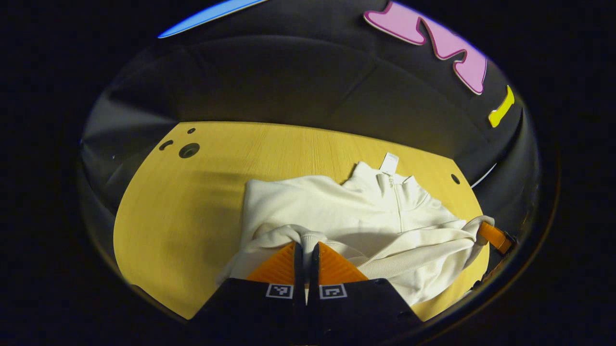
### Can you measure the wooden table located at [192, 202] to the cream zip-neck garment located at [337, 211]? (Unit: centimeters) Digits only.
24.5

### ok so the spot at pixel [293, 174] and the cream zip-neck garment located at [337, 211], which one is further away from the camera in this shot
spot at pixel [293, 174]

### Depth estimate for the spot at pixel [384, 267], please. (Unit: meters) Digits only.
0.130

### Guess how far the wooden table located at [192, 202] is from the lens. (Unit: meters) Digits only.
0.205

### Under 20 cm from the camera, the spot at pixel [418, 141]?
no

